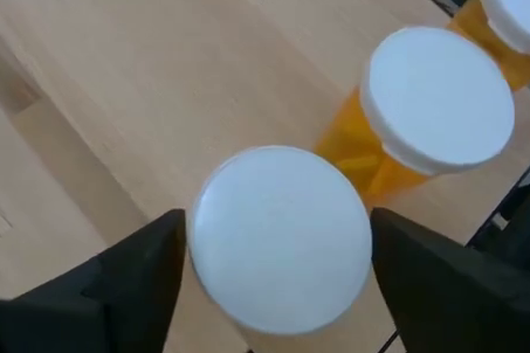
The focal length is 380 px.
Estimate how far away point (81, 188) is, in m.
0.297
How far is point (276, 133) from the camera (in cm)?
17.2
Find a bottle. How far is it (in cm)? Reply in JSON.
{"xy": [421, 125], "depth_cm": 10.4}
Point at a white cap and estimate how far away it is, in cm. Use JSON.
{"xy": [279, 233], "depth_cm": 9.3}
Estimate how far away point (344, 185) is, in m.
0.097
